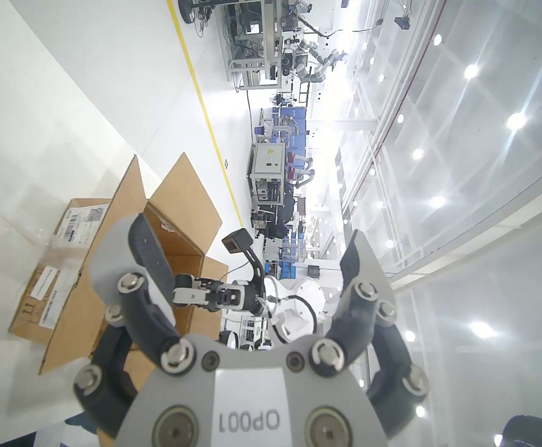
How much farther off is the spot at pixel x=320, y=98 than the box at x=170, y=238? Roughly is fine.
=> 5.9m.
Estimate the distance from the camera to the spot at pixel x=447, y=381. Roughly is fine.
=> 3.7m.
How far into the scene is the spot at pixel x=215, y=130, counting from the camera? Roughly is fine.
=> 2.8m.
How far is the spot at pixel x=452, y=351 from where the picture was taken? Roughly is fine.
=> 3.7m.
